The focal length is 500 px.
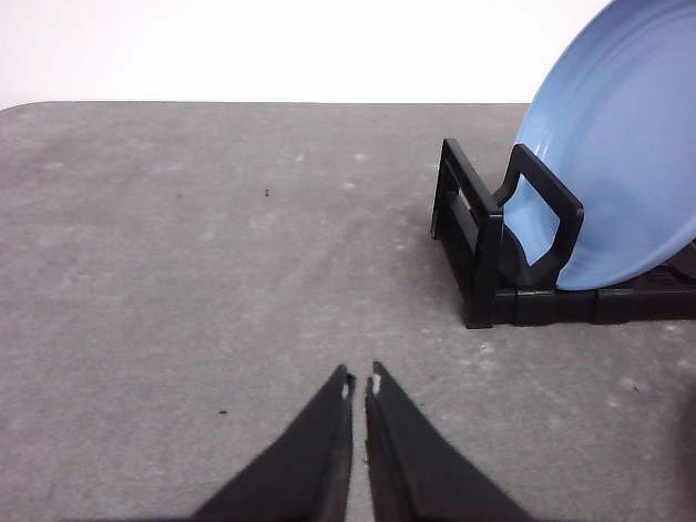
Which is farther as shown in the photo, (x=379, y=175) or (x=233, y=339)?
(x=379, y=175)

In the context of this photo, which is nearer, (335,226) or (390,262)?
(390,262)

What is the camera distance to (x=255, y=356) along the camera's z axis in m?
0.288

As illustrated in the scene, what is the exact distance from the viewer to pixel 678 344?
0.302 meters

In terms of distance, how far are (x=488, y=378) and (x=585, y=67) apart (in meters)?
0.248

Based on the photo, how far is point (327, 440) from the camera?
8.8 cm

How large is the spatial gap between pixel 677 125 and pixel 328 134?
38.3 cm

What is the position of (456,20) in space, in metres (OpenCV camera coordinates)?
(0.141, -0.313, 0.654)

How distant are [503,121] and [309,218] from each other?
0.356 metres

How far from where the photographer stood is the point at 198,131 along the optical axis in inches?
23.48

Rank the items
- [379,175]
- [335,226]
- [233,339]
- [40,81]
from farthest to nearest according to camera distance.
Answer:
1. [40,81]
2. [379,175]
3. [335,226]
4. [233,339]

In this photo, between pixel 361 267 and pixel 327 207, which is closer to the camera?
pixel 361 267

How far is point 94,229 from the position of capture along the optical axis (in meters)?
0.403

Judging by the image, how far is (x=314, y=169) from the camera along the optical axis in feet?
1.685

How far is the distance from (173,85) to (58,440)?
1.822ft

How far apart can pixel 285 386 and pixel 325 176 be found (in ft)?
0.898

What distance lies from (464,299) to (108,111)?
1.787 ft

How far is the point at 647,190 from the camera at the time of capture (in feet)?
0.968

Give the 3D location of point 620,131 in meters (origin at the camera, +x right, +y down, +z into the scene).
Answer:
(0.185, -0.088, 0.340)

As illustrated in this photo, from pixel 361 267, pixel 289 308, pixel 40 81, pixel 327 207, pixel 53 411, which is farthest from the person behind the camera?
pixel 40 81

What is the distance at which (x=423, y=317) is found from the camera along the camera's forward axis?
320 millimetres

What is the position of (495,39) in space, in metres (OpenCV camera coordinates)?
(0.197, -0.296, 0.669)

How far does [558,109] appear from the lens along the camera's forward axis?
0.389 m
